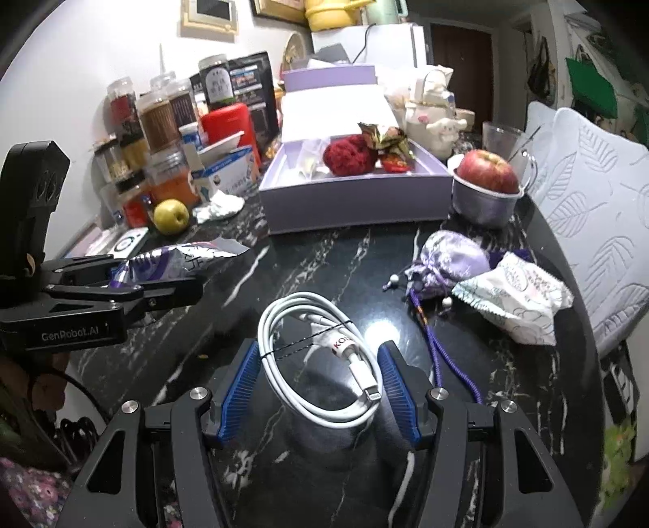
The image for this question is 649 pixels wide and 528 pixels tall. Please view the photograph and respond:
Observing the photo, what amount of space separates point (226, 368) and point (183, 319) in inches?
5.88

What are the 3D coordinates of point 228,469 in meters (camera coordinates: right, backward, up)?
(-0.057, -0.114, -0.120)

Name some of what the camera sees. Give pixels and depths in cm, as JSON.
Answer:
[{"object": "purple drawstring pouch", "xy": [450, 262], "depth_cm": 17.5}, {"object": "red apple", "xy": [487, 183], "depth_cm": 20.5}, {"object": "white printed packet", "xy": [523, 299], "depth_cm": 13.0}, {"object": "open purple box", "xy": [357, 207], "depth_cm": 26.6}]

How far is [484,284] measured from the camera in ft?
0.505

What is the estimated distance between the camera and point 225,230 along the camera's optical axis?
0.315m

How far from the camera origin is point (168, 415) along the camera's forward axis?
65 millimetres

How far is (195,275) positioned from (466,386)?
7.66 inches

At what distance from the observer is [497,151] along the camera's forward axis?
25.8 centimetres

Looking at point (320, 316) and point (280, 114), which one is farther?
point (280, 114)

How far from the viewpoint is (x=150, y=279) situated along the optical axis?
14.0 centimetres

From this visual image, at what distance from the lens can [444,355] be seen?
0.152 metres

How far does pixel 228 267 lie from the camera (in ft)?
0.841

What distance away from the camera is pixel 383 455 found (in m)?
0.114

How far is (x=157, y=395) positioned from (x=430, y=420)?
0.637ft

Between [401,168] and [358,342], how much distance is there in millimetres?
329

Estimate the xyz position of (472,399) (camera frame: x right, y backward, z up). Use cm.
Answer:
(10.0, -12.7, -7.9)

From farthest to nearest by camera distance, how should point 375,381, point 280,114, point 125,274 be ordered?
1. point 280,114
2. point 125,274
3. point 375,381
